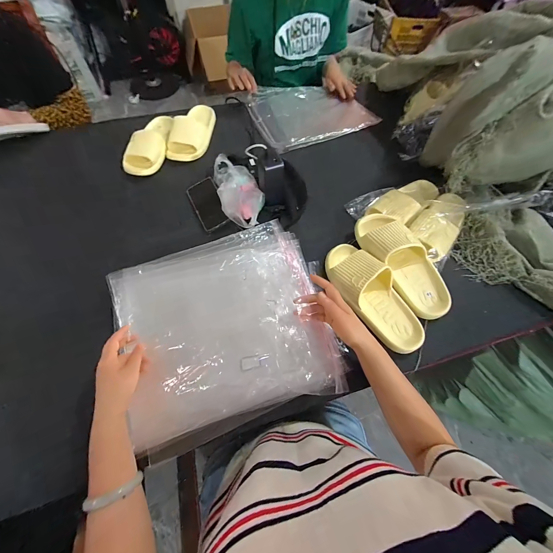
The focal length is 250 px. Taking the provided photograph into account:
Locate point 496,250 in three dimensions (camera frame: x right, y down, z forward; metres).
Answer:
(0.501, -0.060, 0.563)

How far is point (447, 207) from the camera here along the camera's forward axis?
59.0cm

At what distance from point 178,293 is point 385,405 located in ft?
1.434

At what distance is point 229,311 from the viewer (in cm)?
50.4

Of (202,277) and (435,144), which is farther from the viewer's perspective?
(435,144)

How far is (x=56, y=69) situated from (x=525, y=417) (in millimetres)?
2266

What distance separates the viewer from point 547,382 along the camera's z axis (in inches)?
31.43

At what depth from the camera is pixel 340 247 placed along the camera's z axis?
58.5 cm

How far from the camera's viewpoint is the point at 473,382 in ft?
3.107

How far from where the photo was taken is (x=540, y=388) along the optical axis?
2.681ft

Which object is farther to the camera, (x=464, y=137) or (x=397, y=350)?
(x=464, y=137)

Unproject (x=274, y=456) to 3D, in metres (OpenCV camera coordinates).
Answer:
(-0.003, 0.280, 0.385)

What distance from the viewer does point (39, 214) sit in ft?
2.335

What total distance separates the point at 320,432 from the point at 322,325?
19.1cm

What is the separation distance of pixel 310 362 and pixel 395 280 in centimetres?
26.2

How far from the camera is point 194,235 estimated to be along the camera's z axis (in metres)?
0.753

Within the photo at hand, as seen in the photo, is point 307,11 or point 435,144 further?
point 307,11

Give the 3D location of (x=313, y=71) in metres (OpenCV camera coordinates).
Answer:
(0.153, -0.848, 1.022)

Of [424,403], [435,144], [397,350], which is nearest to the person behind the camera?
[424,403]

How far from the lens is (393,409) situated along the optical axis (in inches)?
16.82

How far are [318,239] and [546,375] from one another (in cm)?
88.3

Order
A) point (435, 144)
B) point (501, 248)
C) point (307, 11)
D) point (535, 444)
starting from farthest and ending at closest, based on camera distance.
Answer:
point (535, 444), point (307, 11), point (435, 144), point (501, 248)

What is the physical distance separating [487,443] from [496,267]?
106.3 centimetres
